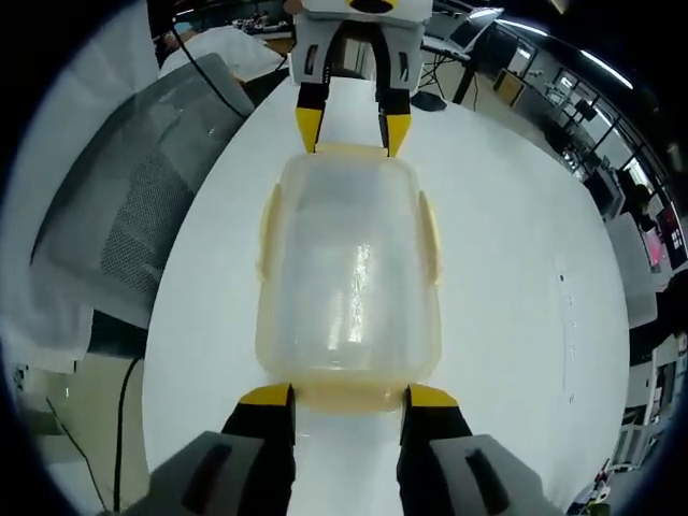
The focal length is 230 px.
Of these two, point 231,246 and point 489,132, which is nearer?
point 231,246

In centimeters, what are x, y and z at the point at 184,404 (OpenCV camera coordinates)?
(-16.5, 13.5, 15.8)

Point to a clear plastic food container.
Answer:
[346,269]

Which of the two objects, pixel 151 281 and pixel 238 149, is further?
pixel 238 149

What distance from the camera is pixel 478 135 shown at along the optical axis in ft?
1.232

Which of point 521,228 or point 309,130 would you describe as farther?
point 521,228

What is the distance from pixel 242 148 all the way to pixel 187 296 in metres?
0.231

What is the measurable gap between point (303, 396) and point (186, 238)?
0.764 ft

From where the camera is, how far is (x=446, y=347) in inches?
8.15

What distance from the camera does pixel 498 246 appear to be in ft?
0.859

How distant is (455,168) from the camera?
310 mm

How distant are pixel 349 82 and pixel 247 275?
1.697 feet

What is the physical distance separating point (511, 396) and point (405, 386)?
0.206 meters

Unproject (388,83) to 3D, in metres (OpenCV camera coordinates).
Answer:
(0.033, -0.148, 0.128)

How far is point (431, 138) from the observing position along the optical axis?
13.24 inches

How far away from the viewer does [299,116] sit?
14.6cm

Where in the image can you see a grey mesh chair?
(129, 204)

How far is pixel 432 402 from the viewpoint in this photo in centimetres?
8.1

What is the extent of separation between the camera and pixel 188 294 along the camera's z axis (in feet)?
0.657
